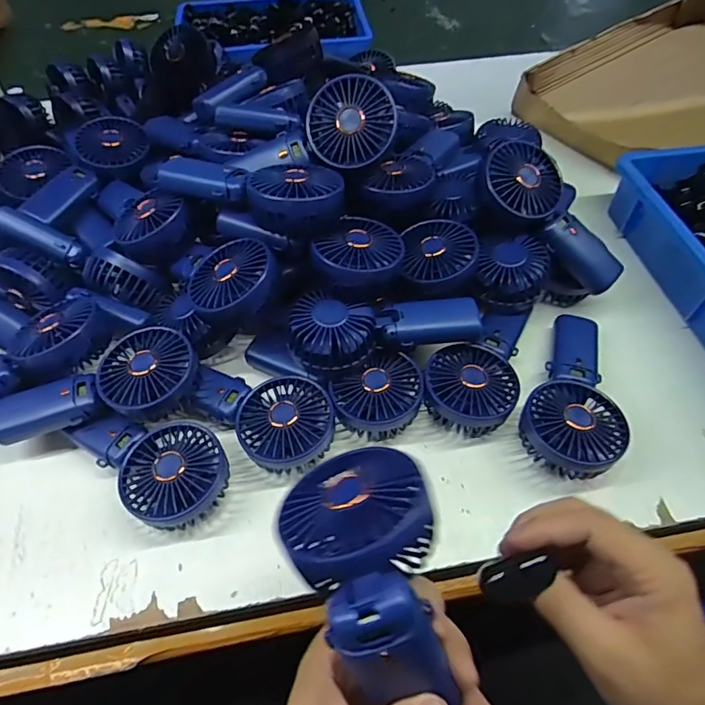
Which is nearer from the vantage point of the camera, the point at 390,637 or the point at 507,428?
the point at 390,637

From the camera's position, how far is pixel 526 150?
0.53 metres

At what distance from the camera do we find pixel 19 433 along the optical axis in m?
0.44

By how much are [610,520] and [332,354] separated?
0.25 meters

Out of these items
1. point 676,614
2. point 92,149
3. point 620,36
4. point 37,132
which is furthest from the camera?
point 620,36

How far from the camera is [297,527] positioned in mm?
269

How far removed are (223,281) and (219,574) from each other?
9.83 inches

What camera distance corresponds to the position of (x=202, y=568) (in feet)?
1.35

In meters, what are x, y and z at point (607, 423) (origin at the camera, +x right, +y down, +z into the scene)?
(0.227, 0.063, 0.453)

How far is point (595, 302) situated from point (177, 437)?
0.51 meters

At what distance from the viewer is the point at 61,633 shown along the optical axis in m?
0.38

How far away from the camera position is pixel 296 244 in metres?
0.47

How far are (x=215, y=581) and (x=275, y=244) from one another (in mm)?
299

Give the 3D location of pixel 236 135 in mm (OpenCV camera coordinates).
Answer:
(-131, -244, 556)

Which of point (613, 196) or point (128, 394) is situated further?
point (613, 196)

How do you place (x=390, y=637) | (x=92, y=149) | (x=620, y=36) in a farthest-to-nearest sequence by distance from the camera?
(x=620, y=36), (x=92, y=149), (x=390, y=637)

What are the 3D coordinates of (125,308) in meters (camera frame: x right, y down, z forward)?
(-0.240, -0.047, 0.525)

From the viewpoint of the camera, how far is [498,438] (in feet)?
1.57

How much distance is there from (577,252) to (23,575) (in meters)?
0.59

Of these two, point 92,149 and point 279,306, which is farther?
point 92,149

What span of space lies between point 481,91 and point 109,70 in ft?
2.11

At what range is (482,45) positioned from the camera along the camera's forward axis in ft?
3.44

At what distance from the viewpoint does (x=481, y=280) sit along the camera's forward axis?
0.53m
